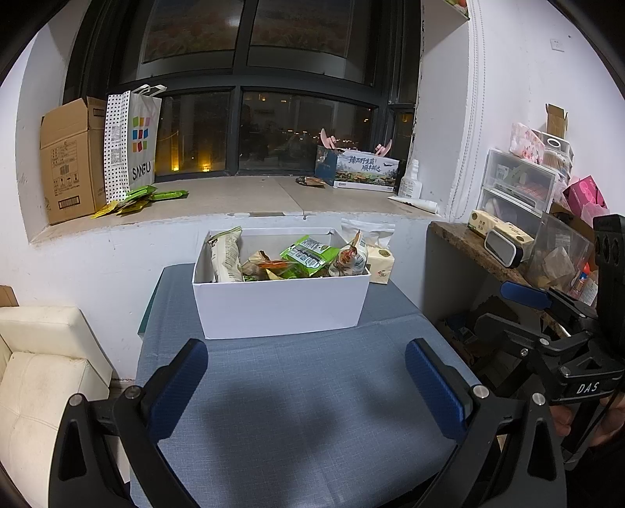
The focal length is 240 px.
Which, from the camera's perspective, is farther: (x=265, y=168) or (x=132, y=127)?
(x=265, y=168)

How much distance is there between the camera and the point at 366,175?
90.8cm

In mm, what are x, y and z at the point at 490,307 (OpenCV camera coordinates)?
(1022, 206, 1054)

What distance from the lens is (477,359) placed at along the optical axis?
87.0cm

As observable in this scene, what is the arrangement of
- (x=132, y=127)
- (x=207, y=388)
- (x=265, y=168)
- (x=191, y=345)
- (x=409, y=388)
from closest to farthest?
(x=191, y=345), (x=207, y=388), (x=409, y=388), (x=132, y=127), (x=265, y=168)

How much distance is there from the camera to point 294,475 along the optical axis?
20.5 centimetres

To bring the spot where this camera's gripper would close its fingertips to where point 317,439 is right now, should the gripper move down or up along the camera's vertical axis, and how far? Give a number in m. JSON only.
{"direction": "down", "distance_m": 0.180}

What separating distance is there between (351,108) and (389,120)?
20.0 centimetres

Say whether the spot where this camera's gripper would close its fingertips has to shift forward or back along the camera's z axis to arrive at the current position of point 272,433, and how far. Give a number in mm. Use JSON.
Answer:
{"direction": "forward", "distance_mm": 123}

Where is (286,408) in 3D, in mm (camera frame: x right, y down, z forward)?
(-29, 187, 288)

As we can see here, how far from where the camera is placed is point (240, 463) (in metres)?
0.209

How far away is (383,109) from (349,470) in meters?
1.322

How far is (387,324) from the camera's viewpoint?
452 millimetres

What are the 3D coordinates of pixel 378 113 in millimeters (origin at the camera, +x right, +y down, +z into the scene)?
(350, -784, 978)

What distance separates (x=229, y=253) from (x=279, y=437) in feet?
1.002

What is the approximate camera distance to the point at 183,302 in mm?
443

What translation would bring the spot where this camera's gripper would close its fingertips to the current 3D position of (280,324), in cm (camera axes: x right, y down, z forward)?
(-4.5, 5.5, 25.9)

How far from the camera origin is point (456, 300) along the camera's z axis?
43.03 inches

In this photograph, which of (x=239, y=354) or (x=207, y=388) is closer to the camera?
(x=207, y=388)

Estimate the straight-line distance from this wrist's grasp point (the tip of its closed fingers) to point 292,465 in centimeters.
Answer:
21.7

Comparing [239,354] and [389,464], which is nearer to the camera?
[389,464]

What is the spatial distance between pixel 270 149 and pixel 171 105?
1.678 ft

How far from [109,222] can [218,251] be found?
383mm

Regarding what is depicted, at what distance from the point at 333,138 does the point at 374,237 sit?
65.6cm

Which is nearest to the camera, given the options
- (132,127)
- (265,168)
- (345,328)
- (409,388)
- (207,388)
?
(207,388)

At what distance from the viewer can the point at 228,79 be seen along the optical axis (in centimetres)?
71.7

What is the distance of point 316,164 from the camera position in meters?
1.034
